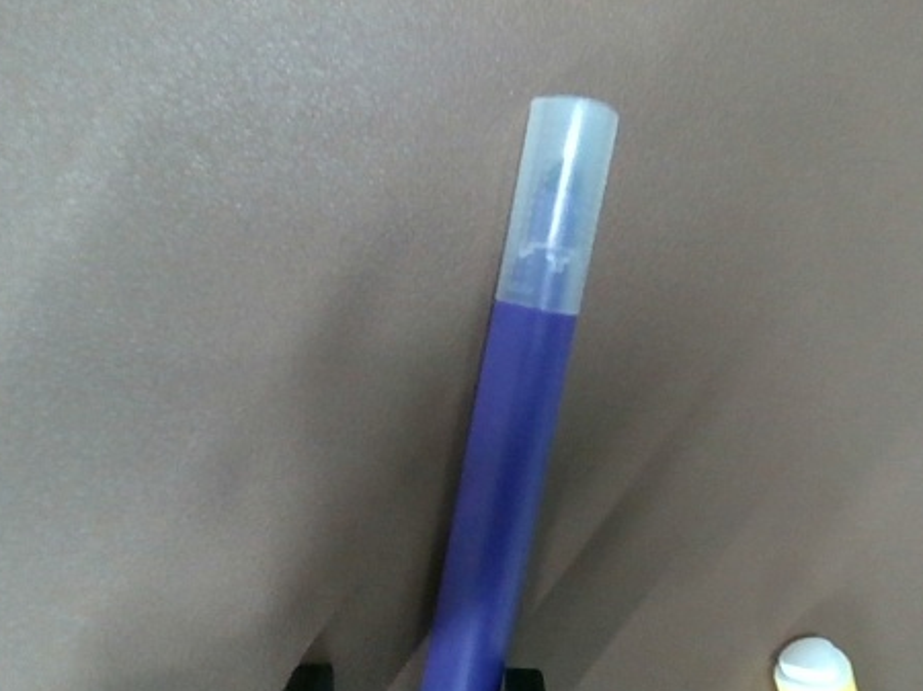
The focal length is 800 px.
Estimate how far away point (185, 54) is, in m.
0.128
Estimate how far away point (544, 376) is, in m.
0.139
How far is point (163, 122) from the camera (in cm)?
12.9
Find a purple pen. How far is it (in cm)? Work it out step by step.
Location: (503, 509)
Endpoints: (467, 443), (547, 459)
Span in pixels = sqrt((547 - 467)^2 + (459 - 443)^2) = 82 px
Physical span ≈ 1.5 cm
Distance = focal length * physical span / span in pixels = 800 * 1.5 / 82 = 14.6 cm
